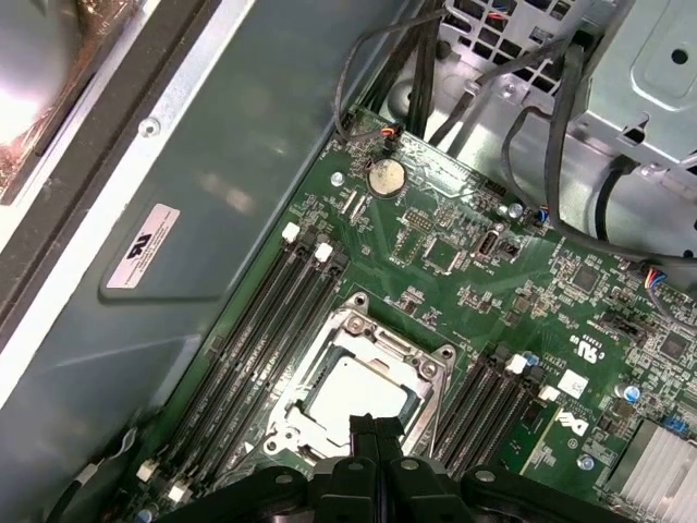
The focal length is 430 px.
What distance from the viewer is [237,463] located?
0.779 feet

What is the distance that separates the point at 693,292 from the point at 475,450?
0.156 metres

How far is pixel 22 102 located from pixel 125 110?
0.241m

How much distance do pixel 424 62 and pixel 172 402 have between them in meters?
0.244

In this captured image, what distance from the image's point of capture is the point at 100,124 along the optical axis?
0.096 m

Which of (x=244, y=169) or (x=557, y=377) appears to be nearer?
(x=244, y=169)

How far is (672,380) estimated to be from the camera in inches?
9.05

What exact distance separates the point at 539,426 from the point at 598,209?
0.125 meters

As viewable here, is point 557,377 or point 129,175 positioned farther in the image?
point 557,377

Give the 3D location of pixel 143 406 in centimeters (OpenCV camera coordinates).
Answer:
(-10.9, 7.4, 22.6)

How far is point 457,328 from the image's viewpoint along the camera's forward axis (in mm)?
237

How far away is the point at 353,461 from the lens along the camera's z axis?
0.109 metres

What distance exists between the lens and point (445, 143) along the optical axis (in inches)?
10.20

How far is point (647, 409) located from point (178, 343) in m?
0.252

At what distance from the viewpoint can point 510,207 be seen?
0.785 feet

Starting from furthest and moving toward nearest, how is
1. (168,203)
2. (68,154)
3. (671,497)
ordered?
(671,497), (168,203), (68,154)

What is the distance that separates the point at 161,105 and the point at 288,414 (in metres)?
0.177

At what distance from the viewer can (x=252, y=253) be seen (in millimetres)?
239

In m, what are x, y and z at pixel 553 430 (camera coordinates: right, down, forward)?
(0.111, 0.089, 0.231)

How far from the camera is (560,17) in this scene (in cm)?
19.5

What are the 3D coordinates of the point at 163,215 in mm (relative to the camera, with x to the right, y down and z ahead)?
(-59, -17, 136)

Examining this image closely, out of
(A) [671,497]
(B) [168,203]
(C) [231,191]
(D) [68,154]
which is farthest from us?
(A) [671,497]

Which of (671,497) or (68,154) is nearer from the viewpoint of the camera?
(68,154)
